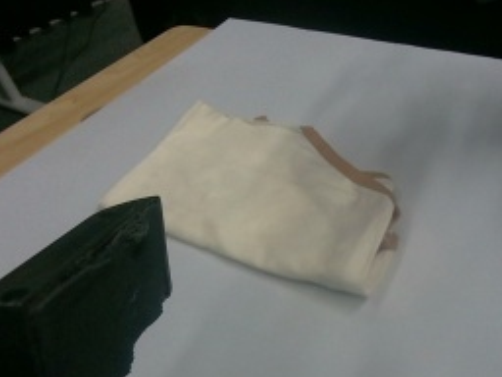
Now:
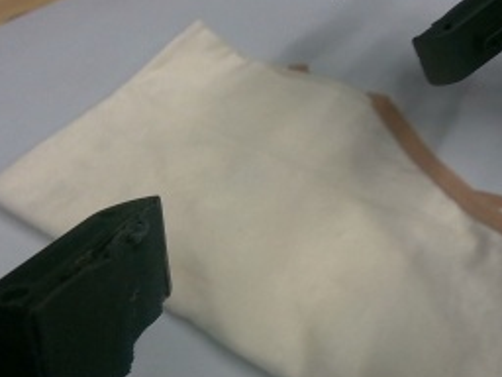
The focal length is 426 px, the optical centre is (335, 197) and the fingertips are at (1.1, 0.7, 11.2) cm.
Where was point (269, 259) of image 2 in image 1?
[246, 216]
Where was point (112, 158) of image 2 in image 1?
[161, 180]
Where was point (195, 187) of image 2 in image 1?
[205, 188]
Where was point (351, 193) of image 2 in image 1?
[291, 181]
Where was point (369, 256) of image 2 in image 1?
[299, 209]
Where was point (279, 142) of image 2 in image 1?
[250, 161]
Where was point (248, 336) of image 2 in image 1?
[237, 249]
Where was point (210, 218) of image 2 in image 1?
[214, 201]
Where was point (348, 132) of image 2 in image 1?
[289, 150]
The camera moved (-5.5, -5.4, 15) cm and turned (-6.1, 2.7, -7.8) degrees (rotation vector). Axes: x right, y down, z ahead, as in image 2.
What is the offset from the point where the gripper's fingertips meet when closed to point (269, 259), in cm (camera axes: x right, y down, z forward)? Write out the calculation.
In image 1: (246, 216)
Lens distortion: small
Corrected for the turn = (246, 216) rotated by (6.1, -2.7, 7.8) degrees = (226, 157)
Disparity in y = 157 - 259 = -102 px
Pixels from centre = 157 - 197 = -40 px
Depth = (focal length * move down - pixels from centre * move ahead) / disparity = (426 * (-5.4) - (-40) * 15) / (-102) = (-2300.4 - (-600)) / (-102) = -1700.4 / (-102) = 16.7 cm
Right of the camera = (x - centre x) * depth / focal length = (269 - 335) * 16.7 / 426 = -2.6 cm
Down from the camera = (y - centre y) * depth / focal length = (259 - 197) * 16.7 / 426 = 2.4 cm
Offset = (right, down, depth) - fingertips = (-2.6, 2.4, 16.7) - (1.1, 0.7, 11.2) = (-3.7, 1.7, 5.5) cm
Would closing now pinch that exact spot? no
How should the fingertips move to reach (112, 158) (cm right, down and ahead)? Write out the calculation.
In image 1: (161, 180)
Lens distortion: small
Corrected for the turn = (161, 180) rotated by (6.1, -2.7, 7.8) degrees = (142, 108)
Disparity in y = 108 - 158 = -50 px
Pixels from centre = 108 - 197 = -89 px
Depth = (focal length * move down - pixels from centre * move ahead) / disparity = (426 * (-5.4) - (-89) * 15) / (-50) = (-2300.4 - (-1335)) / (-50) = -965.4 / (-50) = 19.3 cm
Right of the camera = (x - centre x) * depth / focal length = (112 - 335) * 19.3 / 426 = -10.1 cm
Down from the camera = (y - centre y) * depth / focal length = (158 - 197) * 19.3 / 426 = -1.8 cm
Offset = (right, down, depth) - fingertips = (-10.1, -1.8, 19.3) - (1.1, 0.7, 11.2) = (-11.2, -2.5, 8.1) cm
Would closing now pinch that exact spot? no
